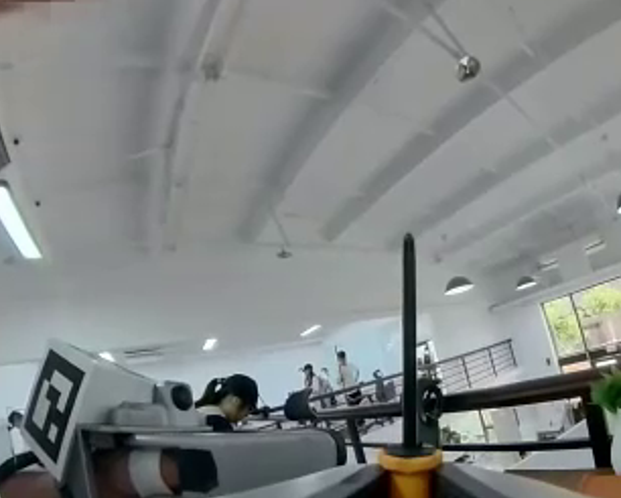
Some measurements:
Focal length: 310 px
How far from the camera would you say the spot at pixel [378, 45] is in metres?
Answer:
2.59
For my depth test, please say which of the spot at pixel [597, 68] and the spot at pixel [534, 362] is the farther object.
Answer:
spot at pixel [534, 362]
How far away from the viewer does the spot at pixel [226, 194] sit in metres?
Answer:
4.32
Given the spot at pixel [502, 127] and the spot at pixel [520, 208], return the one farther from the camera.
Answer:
spot at pixel [520, 208]
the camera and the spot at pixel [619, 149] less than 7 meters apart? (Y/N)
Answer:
Y.
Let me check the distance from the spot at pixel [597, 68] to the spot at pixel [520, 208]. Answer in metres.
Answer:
3.12
